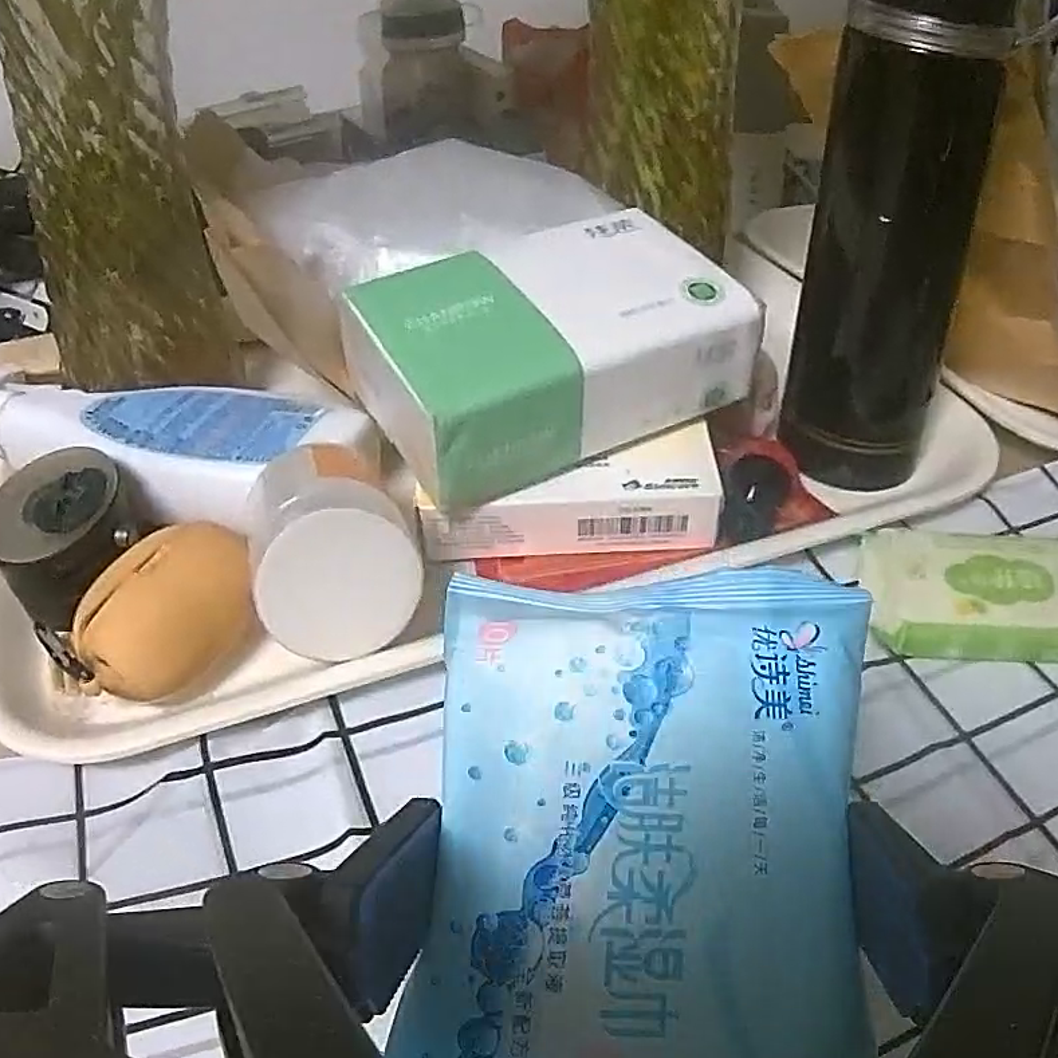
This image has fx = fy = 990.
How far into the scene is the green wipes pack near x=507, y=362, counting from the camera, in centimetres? Its depth is about 32.1 centimetres.
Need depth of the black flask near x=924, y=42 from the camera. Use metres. About 0.299 metres from the camera.
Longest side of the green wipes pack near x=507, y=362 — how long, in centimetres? It's 14.1 centimetres long.
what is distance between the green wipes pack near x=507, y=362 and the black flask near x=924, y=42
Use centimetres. Roughly 18.5 centimetres in a straight line.
